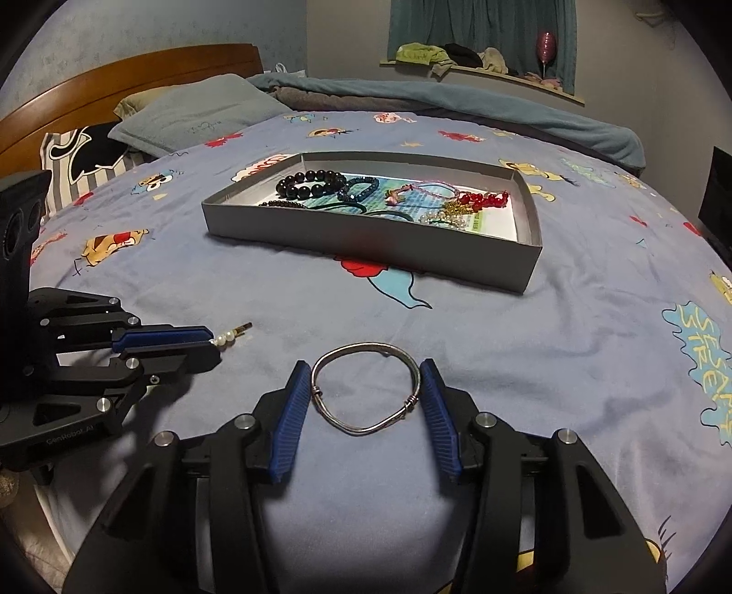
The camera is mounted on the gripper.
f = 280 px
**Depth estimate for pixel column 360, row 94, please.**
approx. 944 millimetres

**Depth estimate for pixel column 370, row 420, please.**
approx. 104 millimetres

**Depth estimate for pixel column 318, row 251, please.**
approx. 210 millimetres

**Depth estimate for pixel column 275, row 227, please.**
approx. 212 millimetres

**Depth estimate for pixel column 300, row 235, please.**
approx. 207 millimetres

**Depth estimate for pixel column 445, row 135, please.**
approx. 610 millimetres

